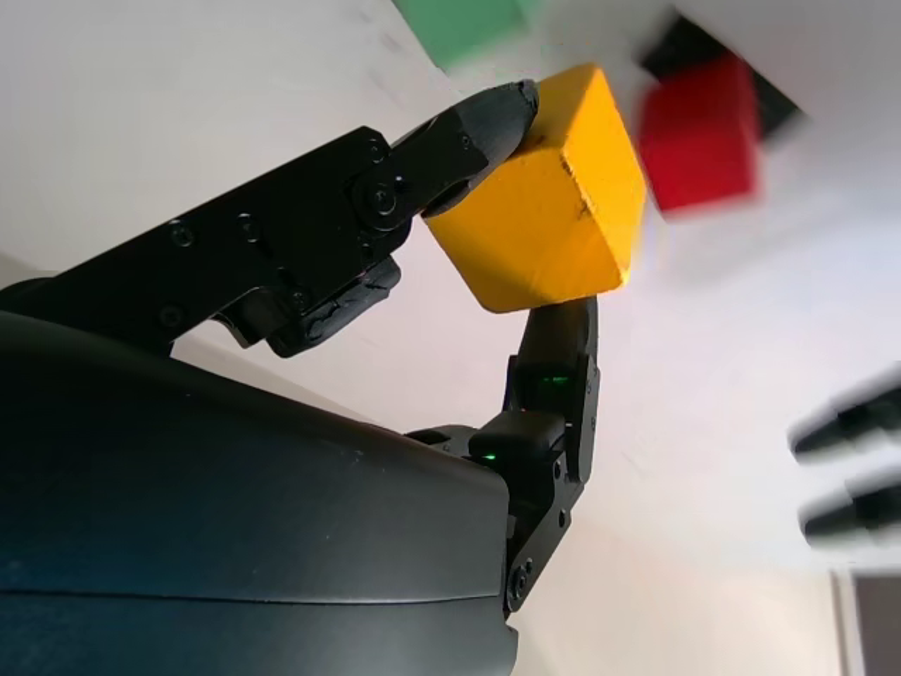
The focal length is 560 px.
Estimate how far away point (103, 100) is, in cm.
38.1
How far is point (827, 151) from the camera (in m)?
0.27
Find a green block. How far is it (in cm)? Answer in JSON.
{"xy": [452, 28], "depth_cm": 22.6}
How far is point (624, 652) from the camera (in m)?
0.82
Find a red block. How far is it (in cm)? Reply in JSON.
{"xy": [698, 134], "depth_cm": 23.3}
